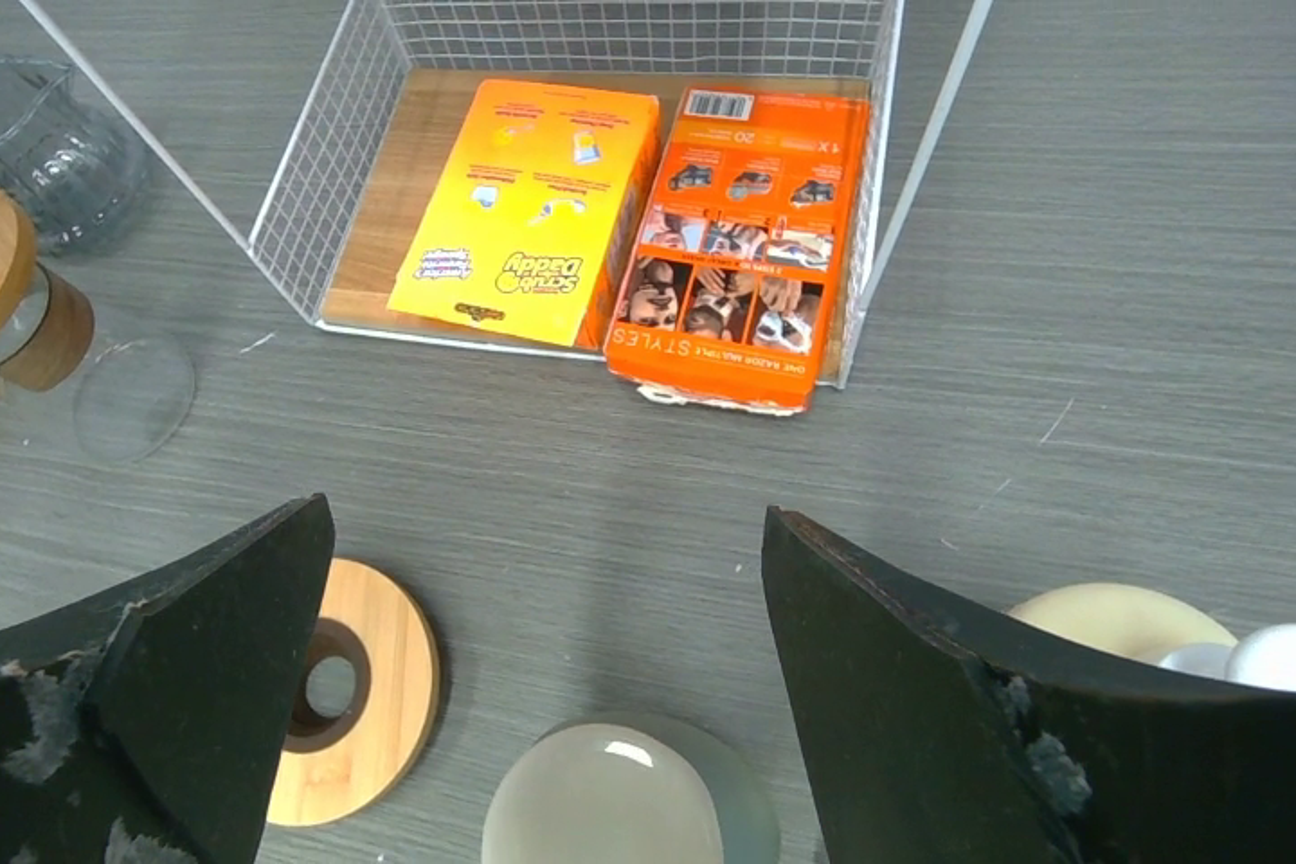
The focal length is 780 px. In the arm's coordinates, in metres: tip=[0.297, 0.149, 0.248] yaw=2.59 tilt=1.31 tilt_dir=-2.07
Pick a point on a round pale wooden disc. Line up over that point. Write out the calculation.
Round pale wooden disc: pixel (348, 755)
Spot straight below the gripper: (658, 673)
Error right in the image ≈ -0.138 m
Error up in the image ≈ -0.035 m
Image right, in the arm's axes = (cos(yaw), sin(yaw)) = (cos(2.59), sin(2.59)) = (-0.852, 0.524)
Image up, in the arm's axes = (-sin(yaw), cos(yaw)) = (-0.524, -0.852)
Move = error right * image right + error up * image up = -0.138 * (-0.852, 0.524) + (-0.035) * (-0.524, -0.852) = (0.136, -0.042) m
New position = tip + move = (0.297, 0.149) + (0.136, -0.042) = (0.433, 0.107) m
Distance to move = sqrt(0.136^2 + (-0.042)^2) = 0.142 m
Lined up before moving (within 0.02 m)? 0.142 >= 0.02, so no
